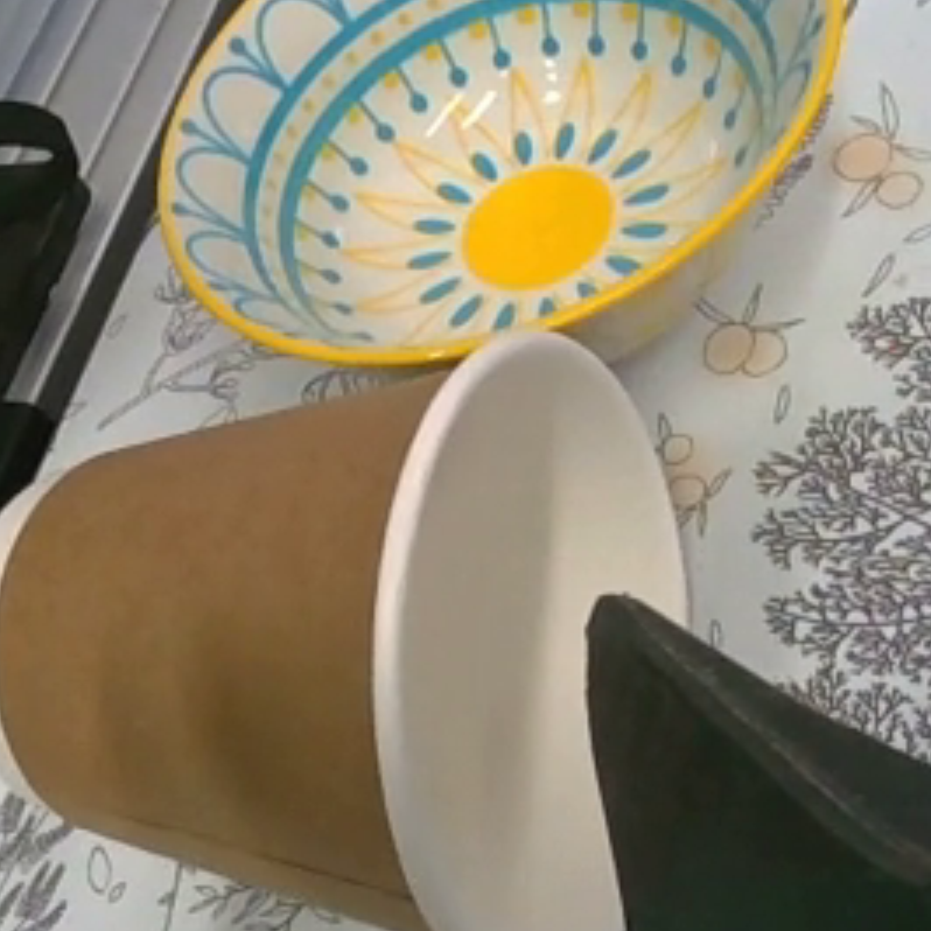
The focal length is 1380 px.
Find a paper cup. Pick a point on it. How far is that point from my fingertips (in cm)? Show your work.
Where the fingertips would meet: at (261, 630), depth: about 14.9 cm
Paper cup: at (267, 649), depth: about 16.9 cm
Ahead = object depth - fingertip depth = 16.9 - 14.9 = 2.0 cm
Right of the fingertips: about 0.1 cm
Down from the fingertips: about 0.5 cm
Straight-line distance = sqrt(ahead^2 + right^2 + down^2) = sqrt(2.0^2 + 0.1^2 + 0.5^2) = 2.1 cm
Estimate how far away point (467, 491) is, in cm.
17.2
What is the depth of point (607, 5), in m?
0.275
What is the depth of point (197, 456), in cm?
19.9
